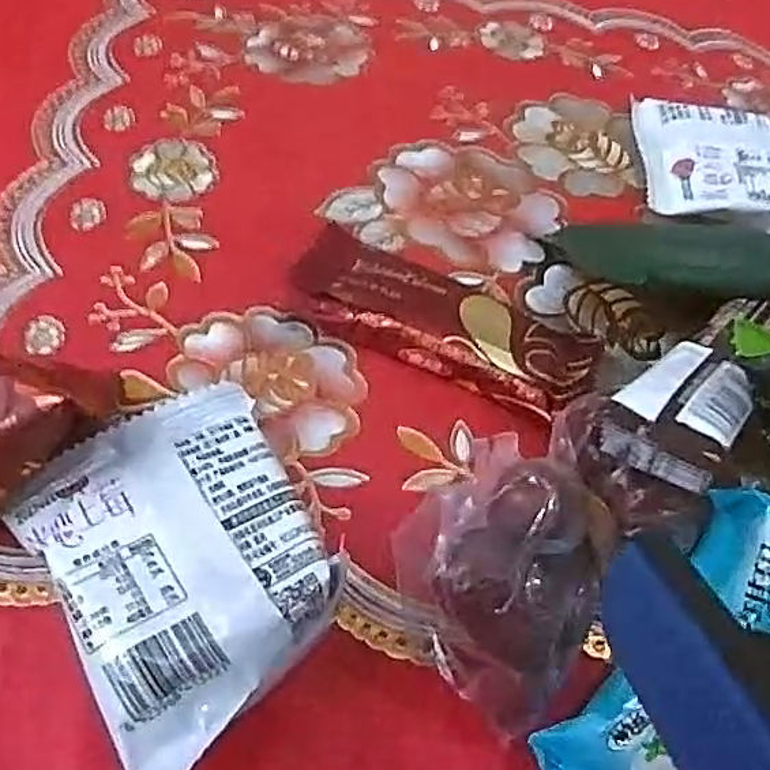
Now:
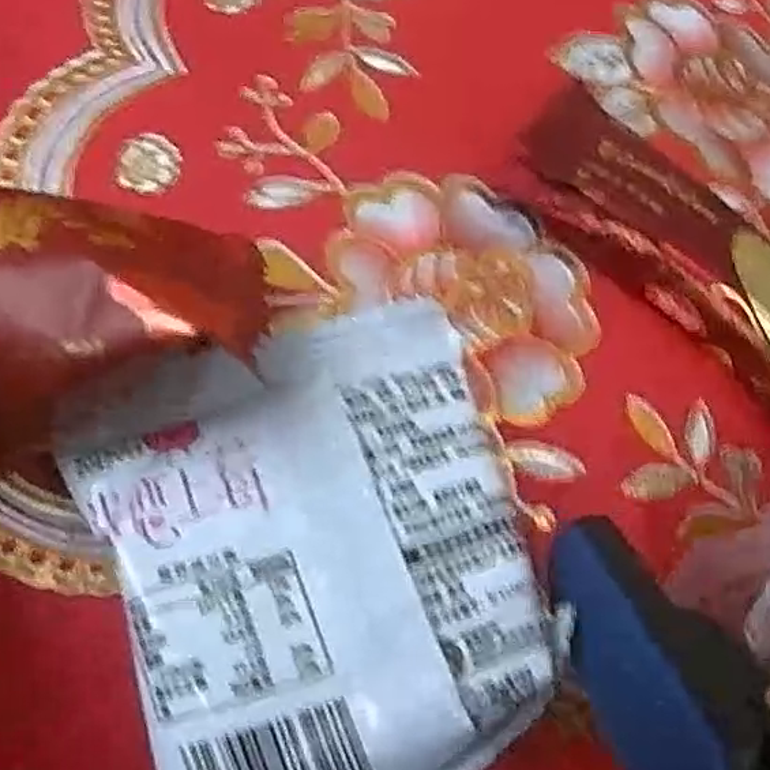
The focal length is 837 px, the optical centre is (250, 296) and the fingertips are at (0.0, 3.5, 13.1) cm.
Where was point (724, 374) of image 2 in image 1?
[474, 397]
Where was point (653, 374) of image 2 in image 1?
[417, 409]
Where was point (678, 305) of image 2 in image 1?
[424, 358]
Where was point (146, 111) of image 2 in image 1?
[38, 302]
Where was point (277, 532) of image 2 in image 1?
[141, 524]
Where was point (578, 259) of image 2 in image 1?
[346, 344]
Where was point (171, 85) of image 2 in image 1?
[52, 282]
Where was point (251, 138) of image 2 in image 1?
[109, 308]
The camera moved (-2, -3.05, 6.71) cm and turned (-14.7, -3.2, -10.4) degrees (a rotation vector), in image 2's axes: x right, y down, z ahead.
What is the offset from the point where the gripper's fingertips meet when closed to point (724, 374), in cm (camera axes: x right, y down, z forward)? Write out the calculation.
In image 1: (474, 397)
Lens distortion: too large to triangulate
Depth ≈ 13.8 cm
Right of the camera ≈ 8.9 cm
Down from the camera ≈ 1.4 cm
From the fingertips = (right, down, depth) − fingertips = (8.9, 1.4, 13.8) − (0.0, 3.5, 13.1) = (8.9, -2.1, 0.7) cm
Between the fingers? no
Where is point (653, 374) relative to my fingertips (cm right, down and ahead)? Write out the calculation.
In image 1: (417, 409)
Lens distortion: too large to triangulate
Depth ≈ 13.7 cm
Right of the camera ≈ 7.2 cm
Down from the camera ≈ 1.4 cm
From the fingertips = (right, down, depth) − fingertips = (7.2, 1.4, 13.7) − (0.0, 3.5, 13.1) = (7.2, -2.1, 0.6) cm
Between the fingers? no
